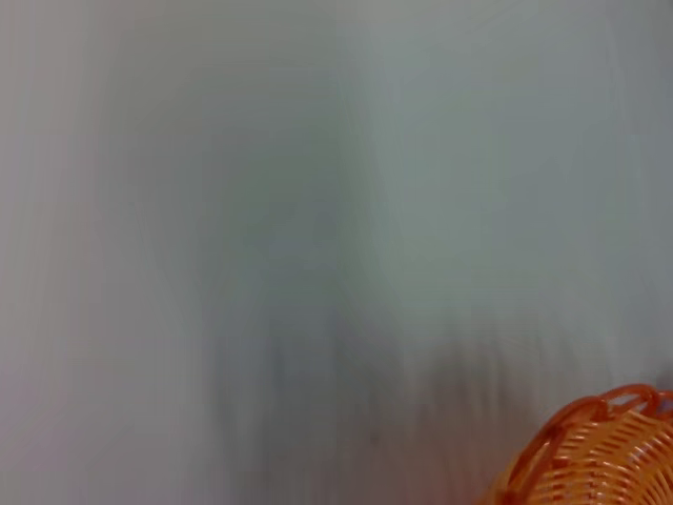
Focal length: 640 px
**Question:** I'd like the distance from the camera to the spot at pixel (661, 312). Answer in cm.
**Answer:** Around 41.9 cm.

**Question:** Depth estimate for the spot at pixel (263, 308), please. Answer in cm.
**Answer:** Around 24.9 cm.

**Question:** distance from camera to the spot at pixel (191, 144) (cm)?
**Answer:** Around 26.3 cm.

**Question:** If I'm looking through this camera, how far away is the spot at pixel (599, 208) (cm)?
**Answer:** Around 40.0 cm.

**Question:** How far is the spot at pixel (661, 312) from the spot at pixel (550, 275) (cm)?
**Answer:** Around 12.3 cm.

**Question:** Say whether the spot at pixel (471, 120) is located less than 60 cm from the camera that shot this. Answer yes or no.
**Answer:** Yes.

